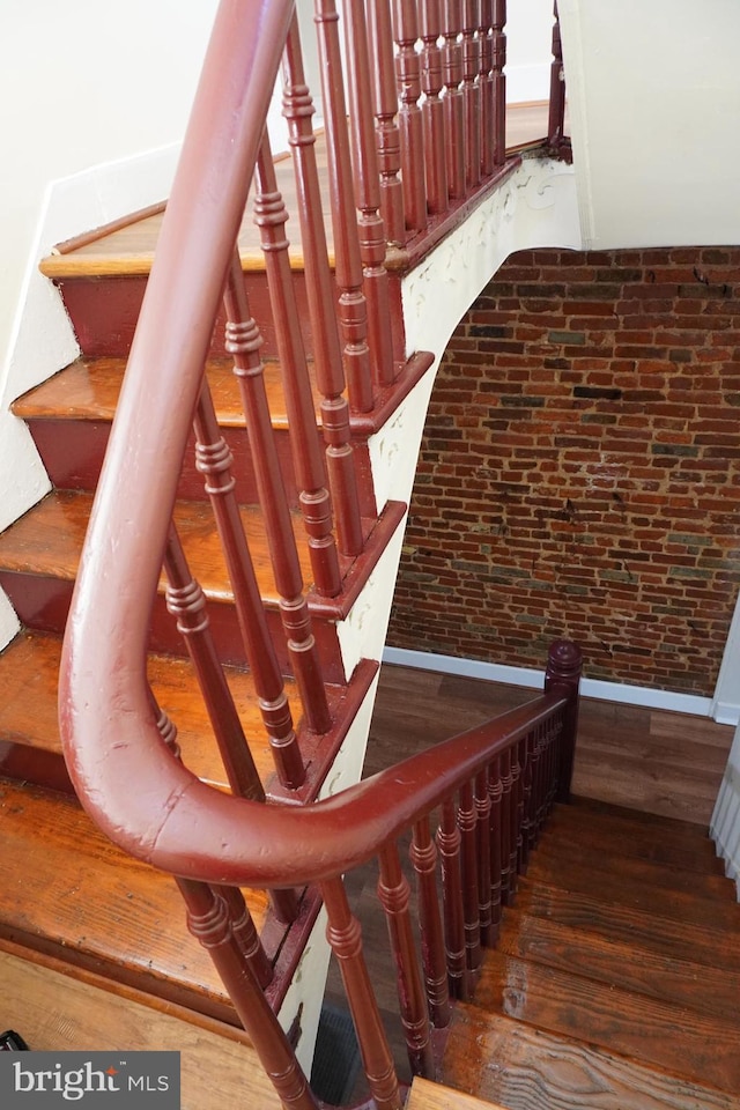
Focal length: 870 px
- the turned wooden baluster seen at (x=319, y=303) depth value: 1.26 m
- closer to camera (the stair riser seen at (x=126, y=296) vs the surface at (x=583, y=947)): The stair riser seen at (x=126, y=296)
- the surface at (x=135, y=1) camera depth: 2.09 m
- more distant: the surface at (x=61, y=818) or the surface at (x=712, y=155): The surface at (x=712, y=155)
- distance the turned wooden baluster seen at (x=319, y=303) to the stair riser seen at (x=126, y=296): 0.80 m
